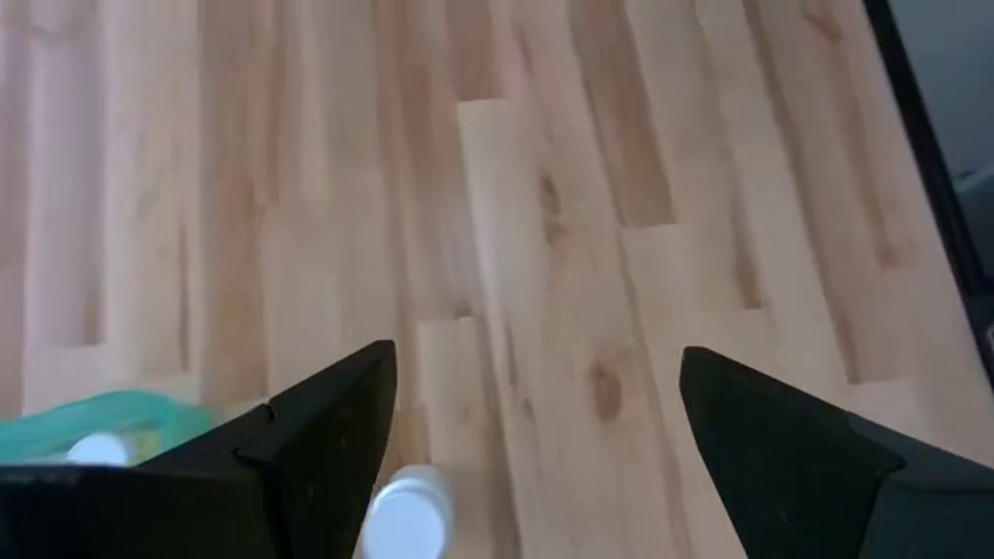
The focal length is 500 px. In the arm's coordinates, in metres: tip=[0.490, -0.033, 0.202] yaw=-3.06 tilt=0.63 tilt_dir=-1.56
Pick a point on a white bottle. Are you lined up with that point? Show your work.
White bottle: pixel (407, 513)
Going straight down, the gripper lands at: (504, 409)
Offset right in the picture ≈ -0.046 m
Offset up in the picture ≈ -0.047 m
Picture right, in the arm's axes = (cos(yaw), sin(yaw)) = (cos(-3.06), sin(-3.06)) = (-0.997, -0.082)
Picture up, in the arm's axes = (-sin(yaw), cos(yaw)) = (0.082, -0.997)
Move = offset right * picture right + offset up * picture up = -0.046 * (-0.997, -0.082) + (-0.047) * (0.082, -0.997) = (0.042, 0.051) m
Goal = tip + move = (0.490, -0.033) + (0.042, 0.051) = (0.532, 0.018) m
Distance to move = sqrt(0.042^2 + 0.051^2) = 0.066 m
Lined up (within 0.02 m)? 0.066 >= 0.02, so no
